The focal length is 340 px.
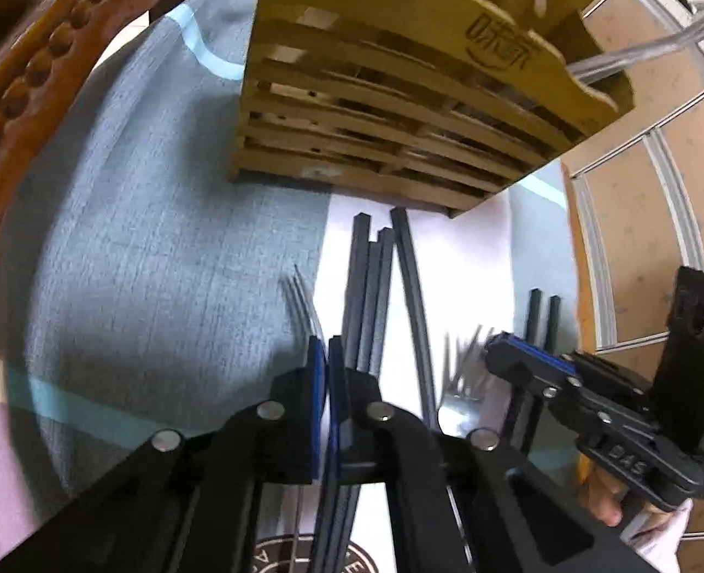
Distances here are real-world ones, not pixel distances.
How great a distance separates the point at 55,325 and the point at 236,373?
8.6cm

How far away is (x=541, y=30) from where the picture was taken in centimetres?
11.4

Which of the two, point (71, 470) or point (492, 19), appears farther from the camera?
point (71, 470)

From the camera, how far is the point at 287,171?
14.9 cm

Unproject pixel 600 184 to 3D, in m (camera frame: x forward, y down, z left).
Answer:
(0.609, -0.223, -0.600)

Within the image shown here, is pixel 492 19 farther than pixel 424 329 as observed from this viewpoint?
No

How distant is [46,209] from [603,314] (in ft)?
2.838

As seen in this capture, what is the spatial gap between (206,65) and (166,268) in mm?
124

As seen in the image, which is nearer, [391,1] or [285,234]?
[391,1]

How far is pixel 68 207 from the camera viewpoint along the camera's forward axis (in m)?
0.108

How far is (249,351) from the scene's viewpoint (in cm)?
13.9

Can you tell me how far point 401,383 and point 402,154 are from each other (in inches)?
4.31

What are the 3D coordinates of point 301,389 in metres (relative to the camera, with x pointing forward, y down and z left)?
(0.094, 0.030, 0.014)

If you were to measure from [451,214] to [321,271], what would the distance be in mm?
95

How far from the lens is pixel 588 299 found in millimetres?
637

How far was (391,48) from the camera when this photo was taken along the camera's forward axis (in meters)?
0.082

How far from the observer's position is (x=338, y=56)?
0.086m

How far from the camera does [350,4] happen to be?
66 millimetres

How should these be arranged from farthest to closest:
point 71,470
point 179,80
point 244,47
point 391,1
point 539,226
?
point 539,226, point 244,47, point 179,80, point 71,470, point 391,1

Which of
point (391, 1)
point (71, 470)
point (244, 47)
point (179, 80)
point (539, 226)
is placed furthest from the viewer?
point (539, 226)

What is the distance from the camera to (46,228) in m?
0.102

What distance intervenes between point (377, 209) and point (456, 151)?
0.059 m

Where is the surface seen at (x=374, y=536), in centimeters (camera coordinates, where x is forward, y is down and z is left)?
(13.7, 12.8, -1.4)
